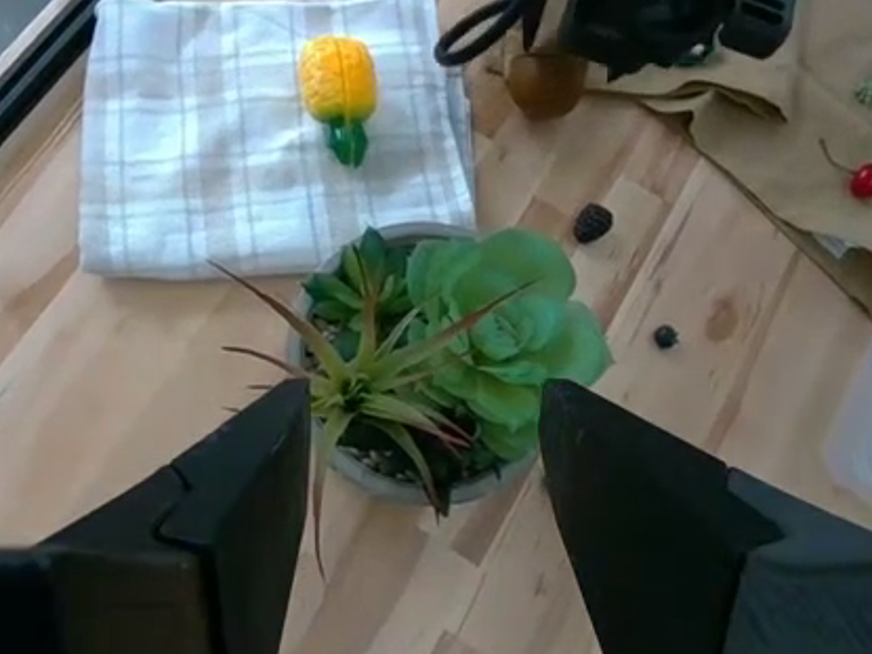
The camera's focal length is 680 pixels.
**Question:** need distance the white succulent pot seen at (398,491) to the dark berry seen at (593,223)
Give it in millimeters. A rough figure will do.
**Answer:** Approx. 245 mm

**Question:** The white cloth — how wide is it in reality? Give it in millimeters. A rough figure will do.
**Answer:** Approx. 255 mm

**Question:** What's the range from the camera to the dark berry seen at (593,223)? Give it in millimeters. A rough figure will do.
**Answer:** Approx. 452 mm

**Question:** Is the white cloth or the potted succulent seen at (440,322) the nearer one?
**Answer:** The potted succulent

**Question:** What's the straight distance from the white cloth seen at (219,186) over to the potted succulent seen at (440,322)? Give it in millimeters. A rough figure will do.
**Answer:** Approx. 212 mm

